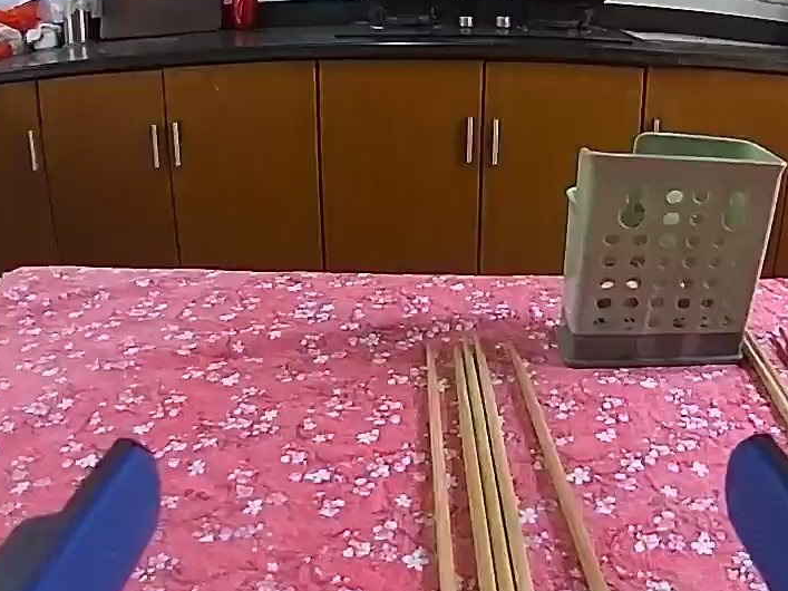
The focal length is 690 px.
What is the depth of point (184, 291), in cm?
53.0
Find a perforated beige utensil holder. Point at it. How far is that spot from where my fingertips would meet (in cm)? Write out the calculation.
Where the fingertips would meet: at (445, 435), depth ≈ 13.1 cm
Perforated beige utensil holder: at (670, 225), depth ≈ 40.5 cm
Ahead = object depth - fingertip depth = 40.5 - 13.1 = 27.4 cm
Right of the fingertips ≈ 13.7 cm
Down from the fingertips ≈ -5.4 cm
Straight-line distance = √(ahead² + right² + down²) = √(27.4² + 13.7² + (-5.4)²) = 31.1 cm
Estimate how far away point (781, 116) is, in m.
1.553
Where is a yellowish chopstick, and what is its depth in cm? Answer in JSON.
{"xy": [490, 406], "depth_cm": 38.7}
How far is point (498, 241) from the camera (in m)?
1.667
